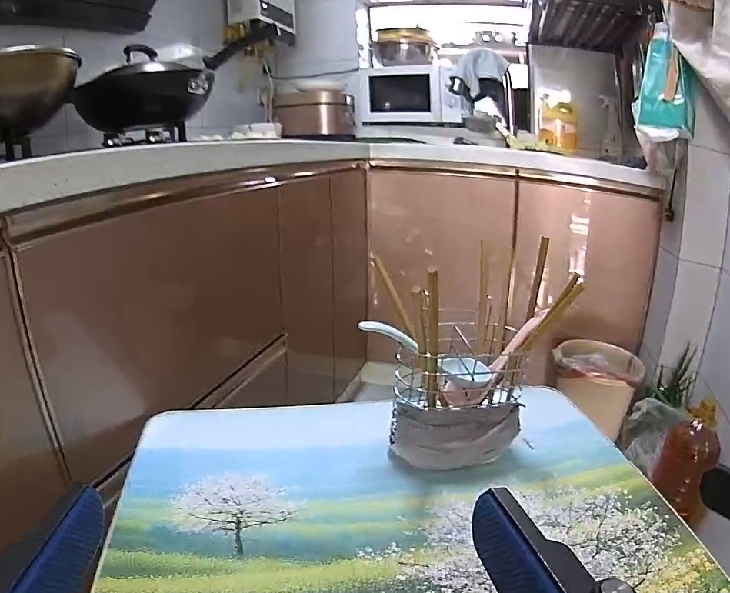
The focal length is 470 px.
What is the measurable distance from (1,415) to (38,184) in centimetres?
22.8

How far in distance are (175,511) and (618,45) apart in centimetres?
191.0

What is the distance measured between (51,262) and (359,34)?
178.9 centimetres

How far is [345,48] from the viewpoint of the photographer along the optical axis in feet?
5.984

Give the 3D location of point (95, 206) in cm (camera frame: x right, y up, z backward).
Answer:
(-28.6, 10.6, -44.9)

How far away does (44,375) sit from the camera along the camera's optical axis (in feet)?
1.302

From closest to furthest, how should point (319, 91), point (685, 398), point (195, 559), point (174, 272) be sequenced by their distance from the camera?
point (195, 559), point (174, 272), point (685, 398), point (319, 91)

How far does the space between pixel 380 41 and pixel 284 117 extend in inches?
21.50

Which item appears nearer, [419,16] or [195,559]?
[195,559]

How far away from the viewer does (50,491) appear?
0.400m

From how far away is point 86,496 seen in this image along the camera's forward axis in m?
0.089

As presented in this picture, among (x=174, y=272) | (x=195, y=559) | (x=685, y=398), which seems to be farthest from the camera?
(x=685, y=398)

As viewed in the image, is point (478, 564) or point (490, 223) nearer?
point (478, 564)

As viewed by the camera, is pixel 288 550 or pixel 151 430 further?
pixel 151 430

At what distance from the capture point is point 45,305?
0.394m

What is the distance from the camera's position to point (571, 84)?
1.600m

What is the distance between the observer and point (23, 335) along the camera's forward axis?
37.0 centimetres

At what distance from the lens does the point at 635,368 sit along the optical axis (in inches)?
46.71

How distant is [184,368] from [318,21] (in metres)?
1.748

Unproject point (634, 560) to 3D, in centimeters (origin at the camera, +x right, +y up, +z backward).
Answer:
(27.2, -23.6, -35.1)

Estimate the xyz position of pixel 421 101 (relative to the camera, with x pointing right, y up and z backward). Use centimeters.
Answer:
(24.3, 77.3, -177.3)

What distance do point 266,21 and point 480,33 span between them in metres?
0.885

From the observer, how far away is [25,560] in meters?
0.062
